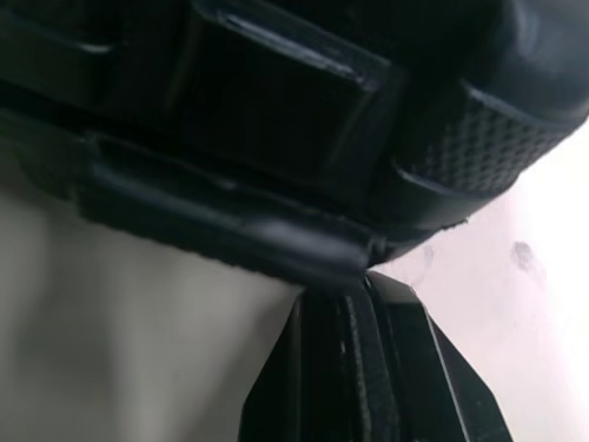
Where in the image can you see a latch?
(275, 74)

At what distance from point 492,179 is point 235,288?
0.156 feet

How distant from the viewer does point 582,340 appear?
0.113m

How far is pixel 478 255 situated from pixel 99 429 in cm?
8.9

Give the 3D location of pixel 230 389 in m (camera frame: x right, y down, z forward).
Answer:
(-0.011, 0.028, 0.076)

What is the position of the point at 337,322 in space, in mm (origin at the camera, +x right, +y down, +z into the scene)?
(7, 16, 71)

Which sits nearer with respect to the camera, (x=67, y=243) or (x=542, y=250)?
(x=67, y=243)

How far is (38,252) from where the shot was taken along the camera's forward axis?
0.080m

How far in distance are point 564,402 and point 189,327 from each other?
0.089 meters

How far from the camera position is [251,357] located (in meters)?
0.077

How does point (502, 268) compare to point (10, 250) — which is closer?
point (10, 250)

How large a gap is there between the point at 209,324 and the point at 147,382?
13 millimetres

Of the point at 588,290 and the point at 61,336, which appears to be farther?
the point at 588,290

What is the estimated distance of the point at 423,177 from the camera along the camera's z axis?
0.054 meters

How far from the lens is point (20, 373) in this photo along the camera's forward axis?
0.239ft

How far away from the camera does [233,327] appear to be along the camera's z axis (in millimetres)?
79

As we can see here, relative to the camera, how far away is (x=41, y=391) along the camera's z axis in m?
0.073

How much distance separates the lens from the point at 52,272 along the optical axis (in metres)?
0.080
